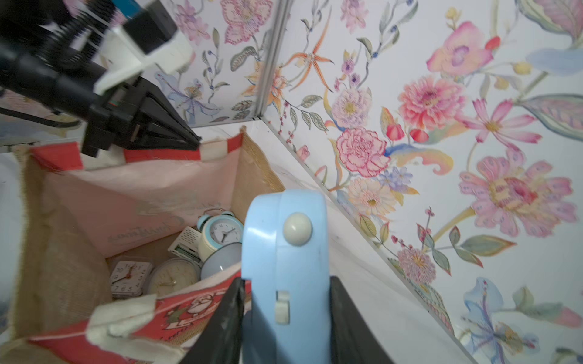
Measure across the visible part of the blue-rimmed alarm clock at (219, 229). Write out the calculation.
True size ≈ 7.7 cm
Opposite edges: (200, 240), (238, 220)
Size in pixels = √((238 - 200)² + (240 - 220)²) = 43 px
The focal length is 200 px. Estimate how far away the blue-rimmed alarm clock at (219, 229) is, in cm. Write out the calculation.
Distance = focal length × true size / size in pixels = 200 × 7.7 / 43 = 35.8 cm
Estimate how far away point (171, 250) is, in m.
0.387
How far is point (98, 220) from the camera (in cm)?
29.7
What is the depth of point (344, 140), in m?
0.595
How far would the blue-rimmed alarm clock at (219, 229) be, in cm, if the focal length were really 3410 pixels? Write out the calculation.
Distance = focal length × true size / size in pixels = 3410 × 7.7 / 43 = 610.6 cm
